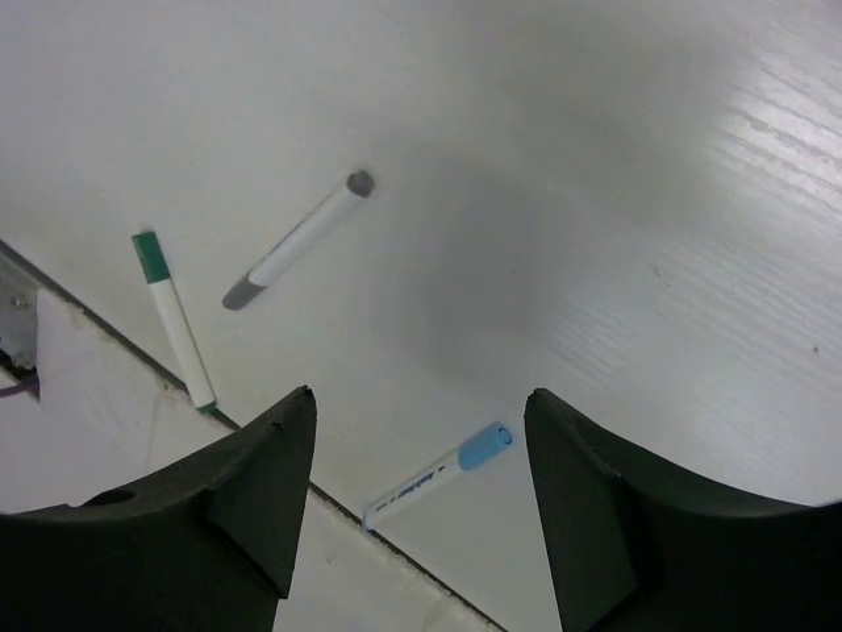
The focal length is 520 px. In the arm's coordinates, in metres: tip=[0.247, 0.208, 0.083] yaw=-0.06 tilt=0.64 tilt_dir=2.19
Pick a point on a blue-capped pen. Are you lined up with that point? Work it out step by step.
Blue-capped pen: at (442, 477)
Spot straight below the gripper: (516, 296)
Gap right in the picture: about -0.035 m
Gap up in the picture: about -0.108 m
Picture right, in the arm's axes = (cos(yaw), sin(yaw)) = (cos(-0.06), sin(-0.06)) = (0.998, -0.060)
Picture up, in the arm's axes = (-sin(yaw), cos(yaw)) = (0.060, 0.998)
Move = gap right * picture right + gap up * picture up = -0.035 * (0.998, -0.060) + (-0.108) * (0.060, 0.998) = (-0.041, -0.106) m
Goal = tip + move = (0.247, 0.208) + (-0.041, -0.106) = (0.206, 0.102) m
Length of the move = sqrt((-0.041)^2 + (-0.106)^2) = 0.114 m
Lined up (within 0.02 m)? 0.114 >= 0.02, so no
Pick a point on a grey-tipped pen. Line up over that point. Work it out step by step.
Grey-tipped pen: at (300, 242)
Spot straight below the gripper: (516, 296)
Gap right in the picture: about -0.110 m
Gap up in the picture: about 0.016 m
Picture right, in the arm's axes = (cos(yaw), sin(yaw)) = (cos(-0.06), sin(-0.06)) = (0.998, -0.060)
Picture up, in the arm's axes = (-sin(yaw), cos(yaw)) = (0.060, 0.998)
Move = gap right * picture right + gap up * picture up = -0.110 * (0.998, -0.060) + 0.016 * (0.060, 0.998) = (-0.109, 0.023) m
Goal = tip + move = (0.247, 0.208) + (-0.109, 0.023) = (0.138, 0.231) m
Length of the move = sqrt((-0.109)^2 + 0.023^2) = 0.111 m
Lined up to begin with (within 0.02 m)? 0.111 >= 0.02, so no
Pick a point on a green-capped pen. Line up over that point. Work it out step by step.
Green-capped pen: at (171, 316)
Spot straight below the gripper: (516, 296)
Gap right in the picture: about -0.219 m
Gap up in the picture: about -0.040 m
Picture right, in the arm's axes = (cos(yaw), sin(yaw)) = (cos(-0.06), sin(-0.06)) = (0.998, -0.060)
Picture up, in the arm's axes = (-sin(yaw), cos(yaw)) = (0.060, 0.998)
Move = gap right * picture right + gap up * picture up = -0.219 * (0.998, -0.060) + (-0.040) * (0.060, 0.998) = (-0.221, -0.027) m
Goal = tip + move = (0.247, 0.208) + (-0.221, -0.027) = (0.026, 0.181) m
Length of the move = sqrt((-0.221)^2 + (-0.027)^2) = 0.223 m
Lined up to begin with (within 0.02 m)? 0.223 >= 0.02, so no
